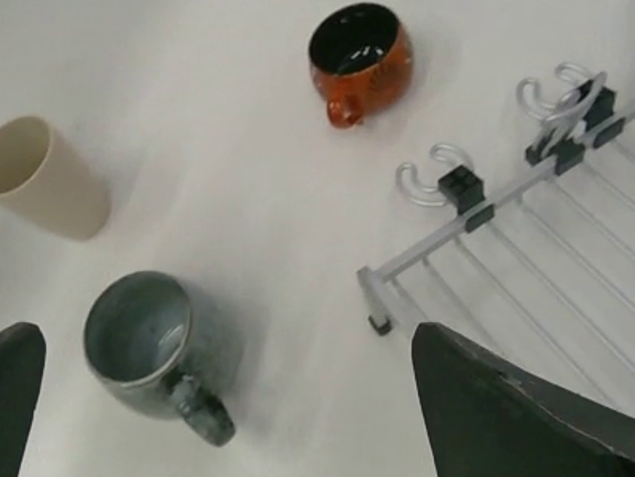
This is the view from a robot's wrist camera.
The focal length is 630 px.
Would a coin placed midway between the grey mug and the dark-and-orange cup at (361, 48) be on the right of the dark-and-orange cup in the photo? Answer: no
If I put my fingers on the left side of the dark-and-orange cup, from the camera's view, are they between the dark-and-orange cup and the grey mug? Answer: yes
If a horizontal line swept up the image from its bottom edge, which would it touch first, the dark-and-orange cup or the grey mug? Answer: the grey mug
